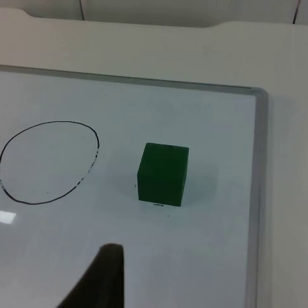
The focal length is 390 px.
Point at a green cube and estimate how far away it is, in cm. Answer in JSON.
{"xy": [163, 173], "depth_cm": 40.9}
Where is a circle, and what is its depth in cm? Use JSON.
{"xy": [49, 161], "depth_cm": 49.9}
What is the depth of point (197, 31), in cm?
68.6
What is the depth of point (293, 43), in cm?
64.4
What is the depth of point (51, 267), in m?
0.403
